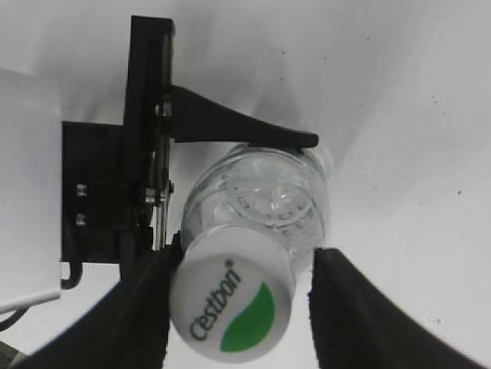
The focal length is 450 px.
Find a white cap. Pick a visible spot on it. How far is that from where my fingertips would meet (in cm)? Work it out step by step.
Where the fingertips would meet: pixel (242, 284), depth ≈ 12.1 cm
White cap: pixel (232, 282), depth ≈ 11.3 cm
Forward = object depth - fingertip depth = 11.3 - 12.1 = -0.8 cm
Right of the fingertips ≈ -0.2 cm
Down from the fingertips ≈ -0.2 cm
Distance = √(forward² + right² + down²) = √((-0.8)² + (-0.2)² + (-0.2)²) = 0.8 cm
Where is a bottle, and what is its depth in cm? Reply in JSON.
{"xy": [228, 215], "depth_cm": 16.6}
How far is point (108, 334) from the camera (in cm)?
8.0
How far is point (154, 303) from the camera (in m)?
0.102
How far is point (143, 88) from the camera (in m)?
0.201
